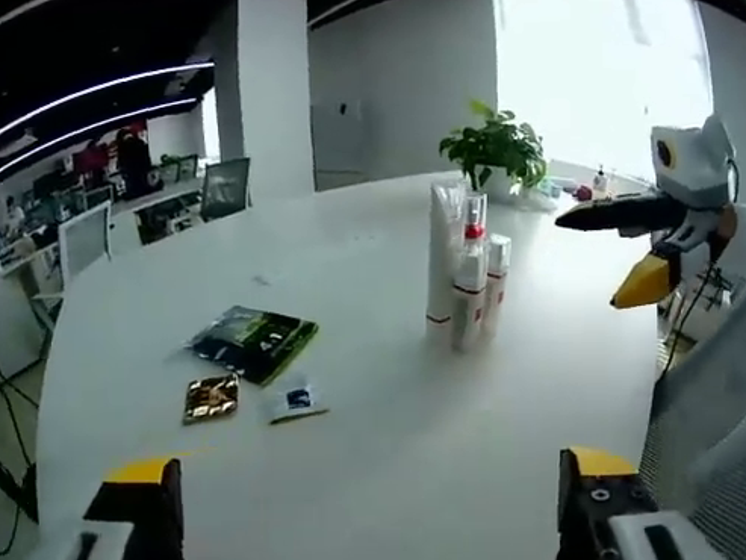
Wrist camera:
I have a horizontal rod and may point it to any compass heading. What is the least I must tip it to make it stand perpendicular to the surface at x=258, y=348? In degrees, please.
88
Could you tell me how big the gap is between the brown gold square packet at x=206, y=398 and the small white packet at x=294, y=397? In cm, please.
3
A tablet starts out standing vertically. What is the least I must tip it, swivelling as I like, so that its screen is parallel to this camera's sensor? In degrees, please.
27
